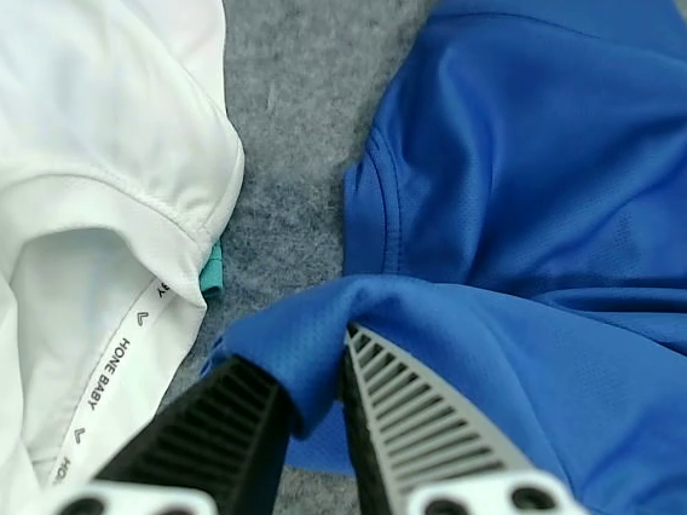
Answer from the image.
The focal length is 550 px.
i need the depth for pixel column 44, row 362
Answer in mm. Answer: 187
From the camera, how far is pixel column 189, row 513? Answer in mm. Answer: 73
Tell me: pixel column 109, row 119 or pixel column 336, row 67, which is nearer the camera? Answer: pixel column 109, row 119
